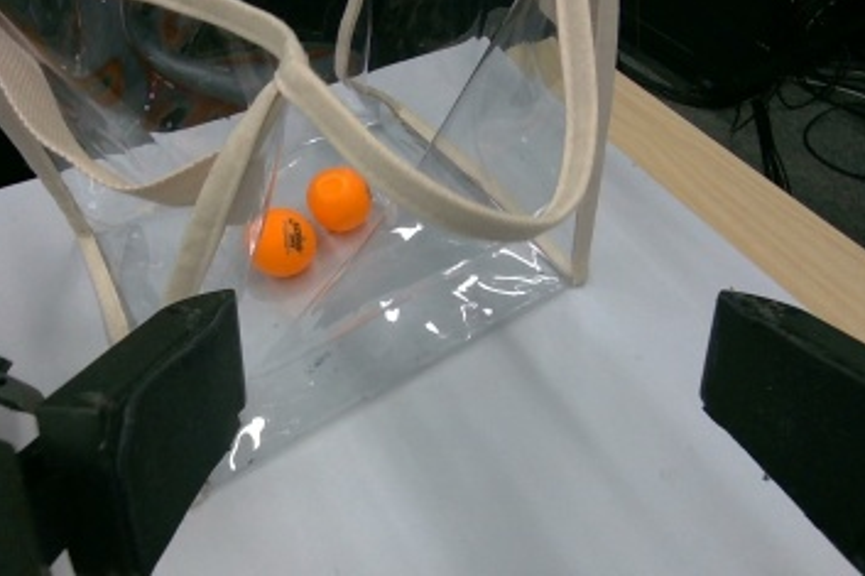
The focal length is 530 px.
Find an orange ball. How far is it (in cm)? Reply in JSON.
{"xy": [336, 192], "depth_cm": 32.9}
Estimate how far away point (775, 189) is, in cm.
40.3
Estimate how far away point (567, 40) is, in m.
0.164
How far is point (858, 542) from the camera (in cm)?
6.5
